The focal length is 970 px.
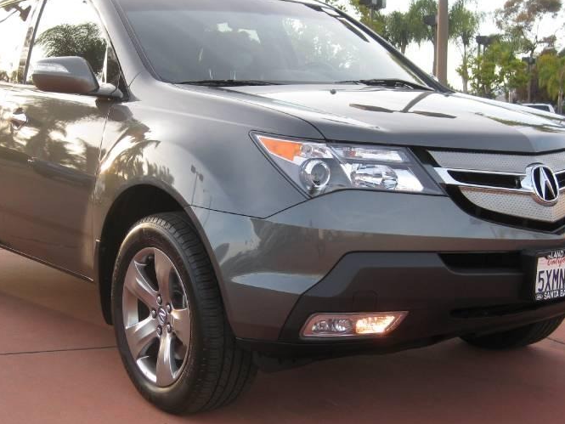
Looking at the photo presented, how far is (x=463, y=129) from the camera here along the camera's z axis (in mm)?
3422

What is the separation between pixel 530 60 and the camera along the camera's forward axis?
78493mm

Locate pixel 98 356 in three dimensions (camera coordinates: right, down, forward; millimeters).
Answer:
(-885, 696, 4628)

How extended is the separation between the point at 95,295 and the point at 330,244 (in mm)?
3183

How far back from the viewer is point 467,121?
3.56 m

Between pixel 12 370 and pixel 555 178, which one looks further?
pixel 12 370

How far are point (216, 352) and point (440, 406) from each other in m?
1.09

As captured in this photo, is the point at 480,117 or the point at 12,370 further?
the point at 12,370

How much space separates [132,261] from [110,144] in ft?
1.67

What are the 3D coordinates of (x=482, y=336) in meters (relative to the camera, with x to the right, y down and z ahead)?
(0.98, 0.62, 4.82)

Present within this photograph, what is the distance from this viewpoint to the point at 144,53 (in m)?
4.11

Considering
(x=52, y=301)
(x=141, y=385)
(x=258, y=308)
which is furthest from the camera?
(x=52, y=301)

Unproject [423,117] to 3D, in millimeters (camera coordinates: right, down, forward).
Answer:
(503, -336, 3525)

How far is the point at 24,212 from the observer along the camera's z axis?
4666mm

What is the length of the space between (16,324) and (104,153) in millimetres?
1651

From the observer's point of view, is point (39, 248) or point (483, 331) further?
point (39, 248)

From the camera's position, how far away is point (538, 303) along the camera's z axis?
3.46 metres

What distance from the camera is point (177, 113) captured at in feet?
12.1

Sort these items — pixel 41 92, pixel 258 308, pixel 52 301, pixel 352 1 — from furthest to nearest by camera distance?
pixel 352 1
pixel 52 301
pixel 41 92
pixel 258 308

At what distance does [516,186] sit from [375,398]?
117 cm

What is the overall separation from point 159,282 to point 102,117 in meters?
0.82

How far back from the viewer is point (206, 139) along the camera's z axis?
3483 mm

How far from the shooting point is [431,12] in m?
57.4
